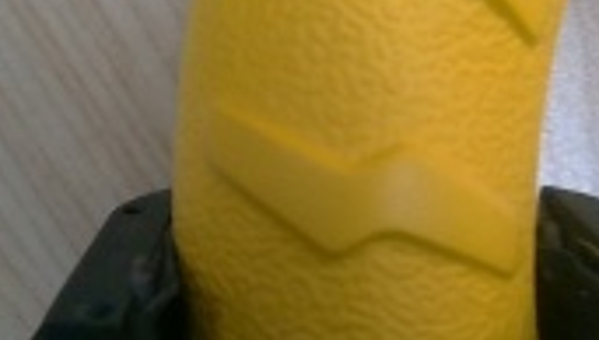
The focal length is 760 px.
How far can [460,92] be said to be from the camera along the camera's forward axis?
63mm

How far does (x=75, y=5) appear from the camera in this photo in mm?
107

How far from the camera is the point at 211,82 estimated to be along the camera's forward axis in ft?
0.23

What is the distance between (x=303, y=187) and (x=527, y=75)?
0.02m

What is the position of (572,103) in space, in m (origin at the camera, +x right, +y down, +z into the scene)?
(0.039, -0.009, 0.110)

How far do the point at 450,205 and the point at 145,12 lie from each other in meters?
0.06

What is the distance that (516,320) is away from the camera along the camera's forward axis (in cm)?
6.8

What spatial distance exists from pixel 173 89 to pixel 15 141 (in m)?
0.02

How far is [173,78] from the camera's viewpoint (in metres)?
0.11

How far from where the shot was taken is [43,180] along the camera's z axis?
0.354 ft

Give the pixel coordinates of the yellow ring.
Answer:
[373, 187]

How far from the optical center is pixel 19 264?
4.26 inches

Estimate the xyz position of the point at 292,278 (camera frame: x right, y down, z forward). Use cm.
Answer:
(-0.1, 0.9, 6.6)

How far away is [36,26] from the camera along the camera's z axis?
0.351 ft
